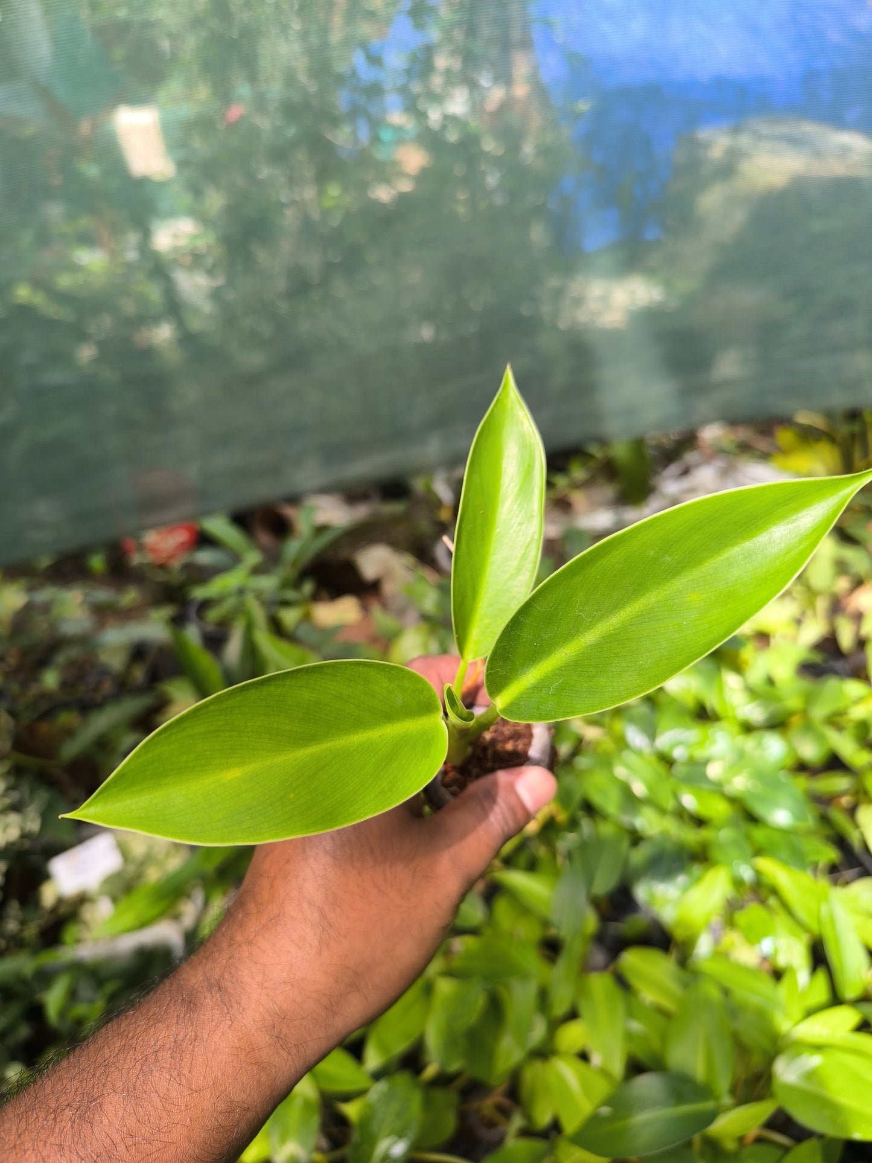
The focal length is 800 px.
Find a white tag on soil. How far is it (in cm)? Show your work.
Position in the image: (86, 864)
Opposite edges: (55, 883), (117, 845)
Size in the image = √((117 - 55)² + (883 - 845)²) = 73 px
Physical size ≈ 5.1 cm
Distance = focal length × physical size / size in the image = 800 × 5.1 / 73 = 55.9 cm
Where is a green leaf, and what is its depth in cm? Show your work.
Position in the image: (279, 757)
Opposite edges: (70, 813), (440, 716)
Size in the image = √((440 - 70)² + (813 - 716)²) = 383 px
Physical size ≈ 12.4 cm
Distance = focal length × physical size / size in the image = 800 × 12.4 / 383 = 25.9 cm
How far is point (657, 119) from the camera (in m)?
0.567
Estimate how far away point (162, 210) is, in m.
0.563
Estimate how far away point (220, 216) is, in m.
0.573
